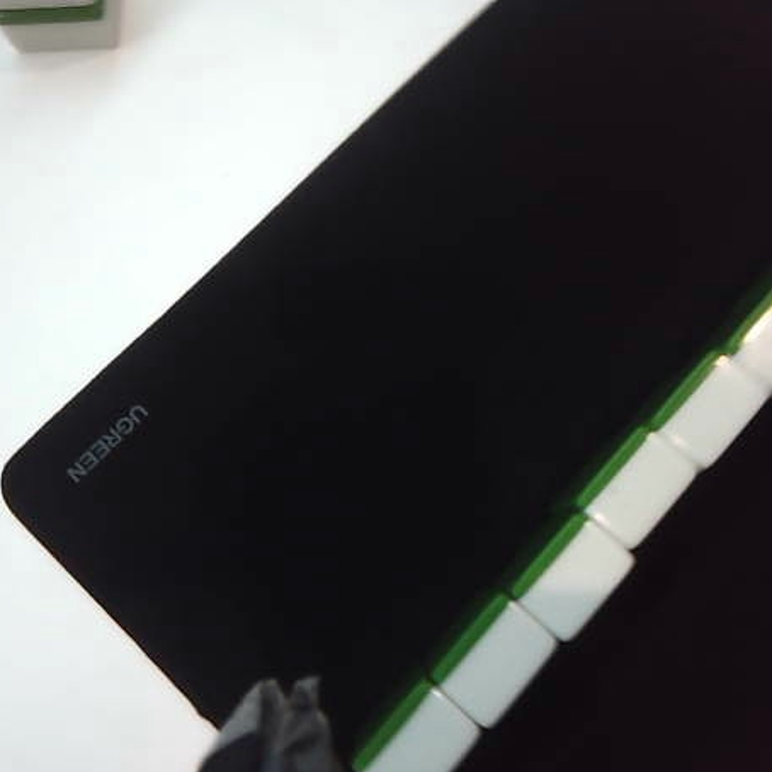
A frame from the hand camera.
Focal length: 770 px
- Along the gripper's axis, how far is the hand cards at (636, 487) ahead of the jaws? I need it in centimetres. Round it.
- Roughly 12 cm ahead of the tips.
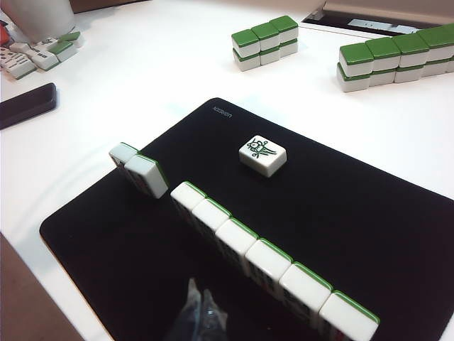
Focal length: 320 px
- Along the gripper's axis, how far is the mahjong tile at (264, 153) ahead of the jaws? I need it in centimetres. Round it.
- Roughly 25 cm ahead of the tips.
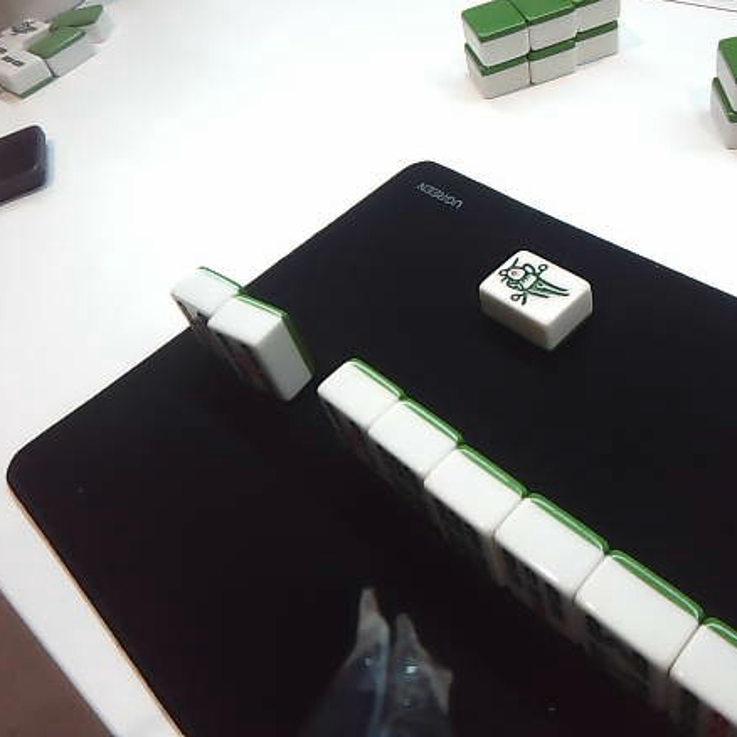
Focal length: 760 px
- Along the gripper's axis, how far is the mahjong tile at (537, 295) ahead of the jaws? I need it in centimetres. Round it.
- Roughly 24 cm ahead of the tips.
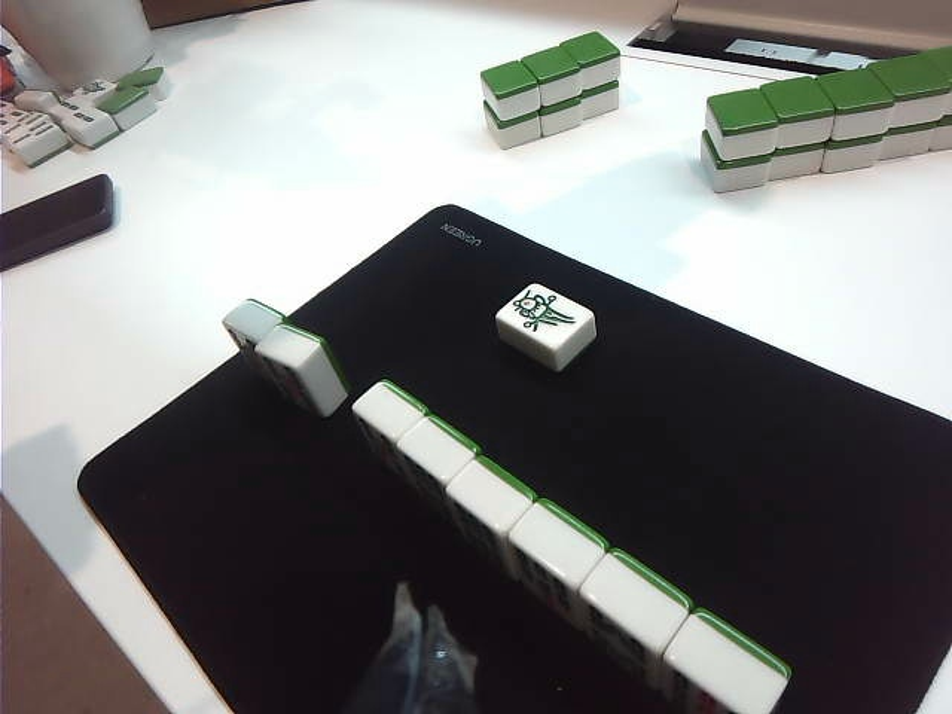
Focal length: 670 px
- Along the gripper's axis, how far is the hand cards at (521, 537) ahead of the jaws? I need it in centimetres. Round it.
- Roughly 11 cm ahead of the tips.
